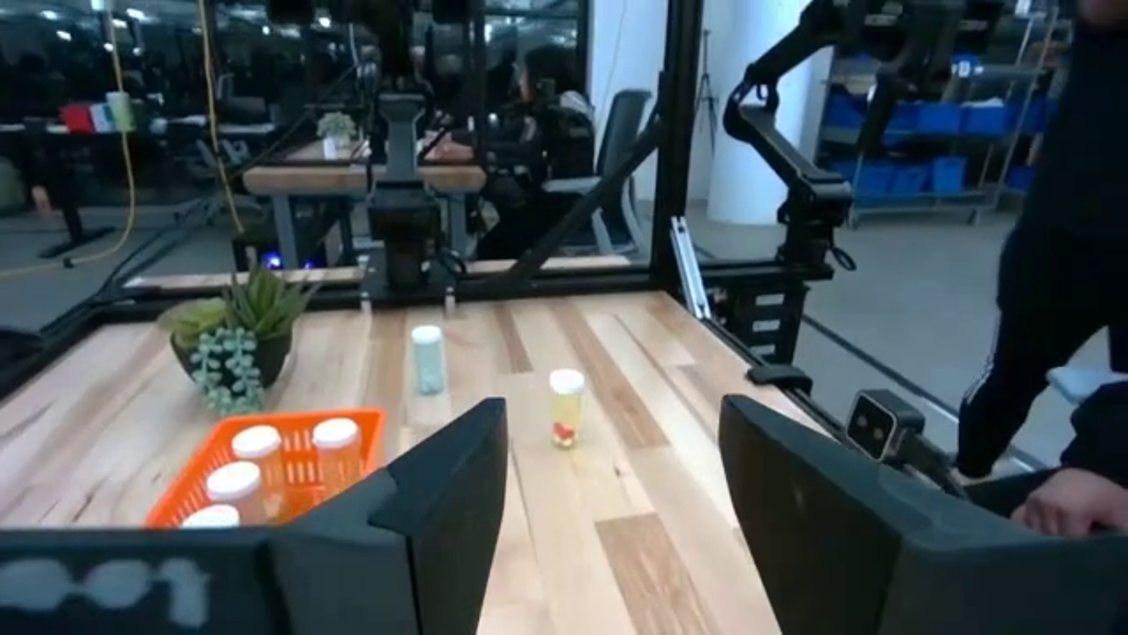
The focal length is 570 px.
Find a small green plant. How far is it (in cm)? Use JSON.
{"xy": [238, 336], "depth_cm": 49.5}
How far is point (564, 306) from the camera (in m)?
0.768
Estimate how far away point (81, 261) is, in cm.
314.0
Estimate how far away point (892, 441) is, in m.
0.428
